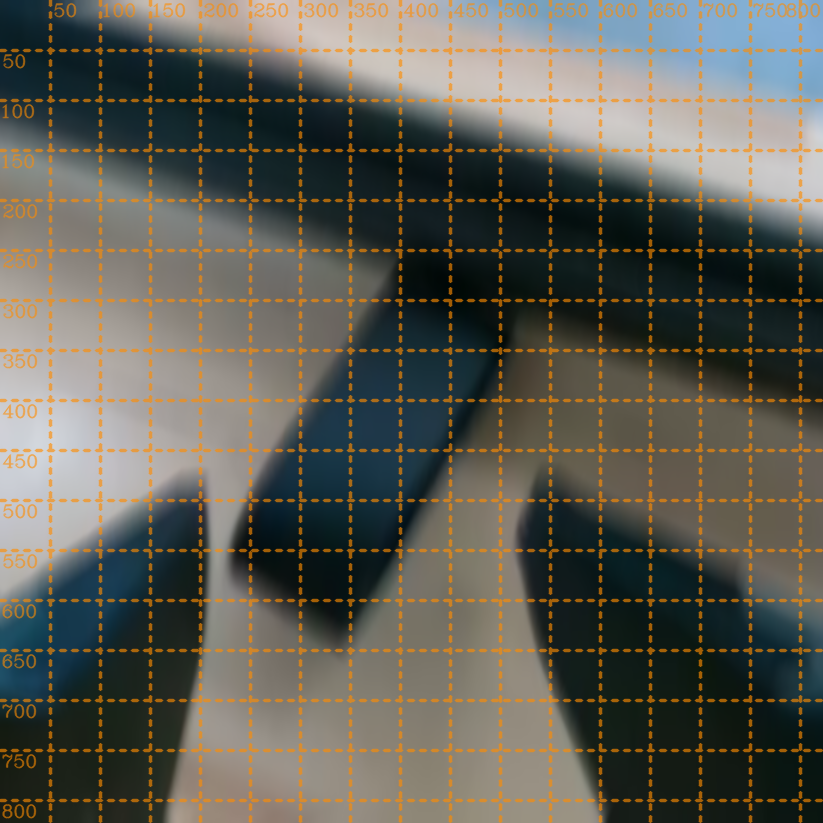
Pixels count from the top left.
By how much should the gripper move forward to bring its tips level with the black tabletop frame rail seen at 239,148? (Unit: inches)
1.2
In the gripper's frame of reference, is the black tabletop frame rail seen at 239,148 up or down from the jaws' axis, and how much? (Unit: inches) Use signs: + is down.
-1.8
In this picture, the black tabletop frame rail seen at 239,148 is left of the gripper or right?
left
